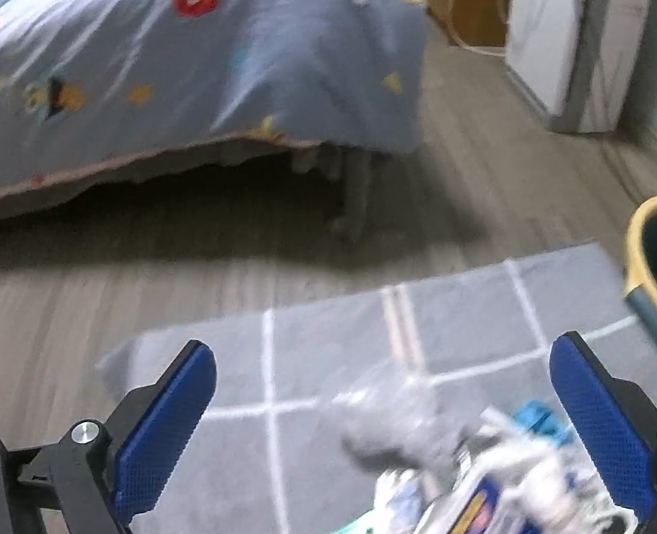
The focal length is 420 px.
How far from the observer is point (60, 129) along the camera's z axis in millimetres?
617

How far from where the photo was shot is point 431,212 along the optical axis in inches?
31.24

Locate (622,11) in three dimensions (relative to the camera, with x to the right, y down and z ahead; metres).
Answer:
(0.681, -0.598, 0.660)

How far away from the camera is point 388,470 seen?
11.51 inches

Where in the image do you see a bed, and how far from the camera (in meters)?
(133, 49), 0.542 meters

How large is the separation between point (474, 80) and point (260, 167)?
29.46 inches

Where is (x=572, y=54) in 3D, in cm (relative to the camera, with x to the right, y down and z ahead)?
(57.4, -50.3, 77.4)

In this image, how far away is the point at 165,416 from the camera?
0.087m

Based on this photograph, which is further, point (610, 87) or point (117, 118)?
point (610, 87)

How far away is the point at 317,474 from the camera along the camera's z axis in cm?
29.7

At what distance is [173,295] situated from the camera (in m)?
0.716

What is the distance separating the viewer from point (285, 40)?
52.3 centimetres

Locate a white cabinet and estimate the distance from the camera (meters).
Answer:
(581, 15), 0.690 meters

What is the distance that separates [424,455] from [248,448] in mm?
139

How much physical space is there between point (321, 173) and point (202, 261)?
0.327 meters

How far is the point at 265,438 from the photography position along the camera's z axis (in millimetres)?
320

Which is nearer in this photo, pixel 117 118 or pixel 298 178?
pixel 117 118

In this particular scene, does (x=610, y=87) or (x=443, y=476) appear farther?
(x=610, y=87)

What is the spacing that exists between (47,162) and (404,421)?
77.2 cm
